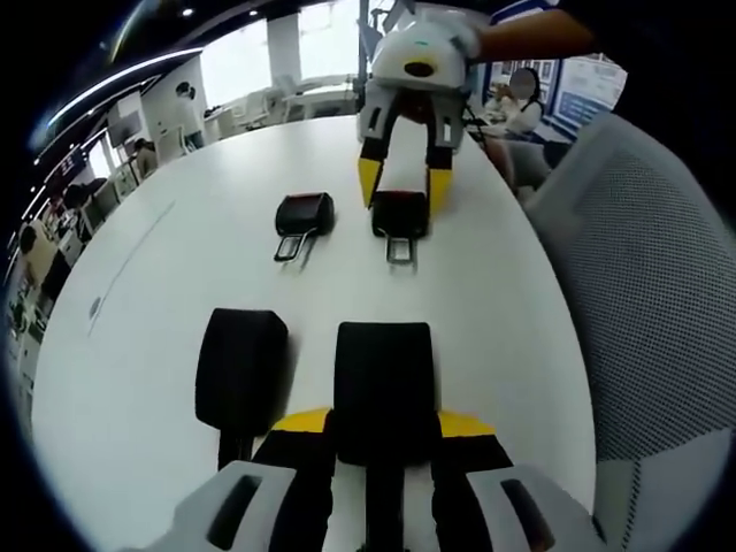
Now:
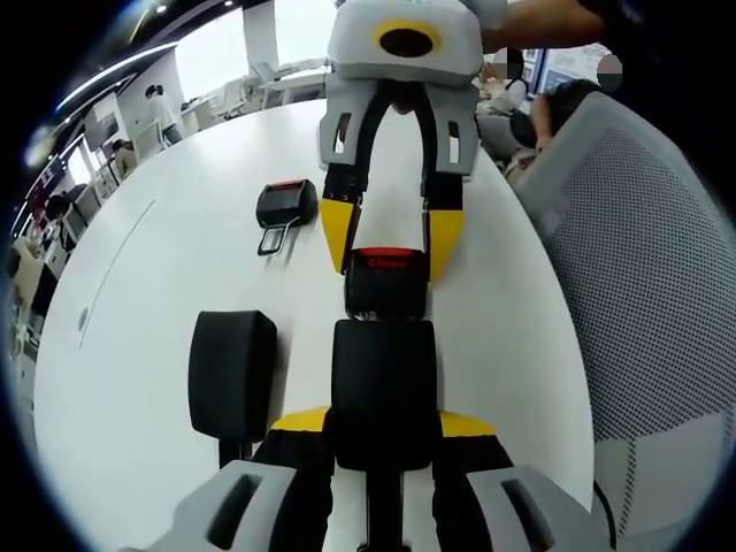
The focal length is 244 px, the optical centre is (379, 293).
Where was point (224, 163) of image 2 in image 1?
[245, 173]
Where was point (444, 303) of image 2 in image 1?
[452, 313]
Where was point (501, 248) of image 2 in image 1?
[511, 263]
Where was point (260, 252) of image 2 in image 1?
[276, 258]
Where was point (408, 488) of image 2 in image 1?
[409, 490]
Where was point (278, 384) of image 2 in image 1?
[285, 384]
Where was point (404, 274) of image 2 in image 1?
moved
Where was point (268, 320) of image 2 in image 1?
[280, 321]
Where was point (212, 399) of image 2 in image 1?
[218, 392]
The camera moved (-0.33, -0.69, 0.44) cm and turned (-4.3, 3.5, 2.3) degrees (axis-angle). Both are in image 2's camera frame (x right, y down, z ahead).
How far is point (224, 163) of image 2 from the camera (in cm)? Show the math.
Match in image 1: (245, 173)
Lens distortion: too large to triangulate
Estimated depth ≈ 29.6 cm
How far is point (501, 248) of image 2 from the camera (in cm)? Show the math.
Match in image 1: (511, 263)
Lens distortion: too large to triangulate
Estimated depth ≈ 19.2 cm
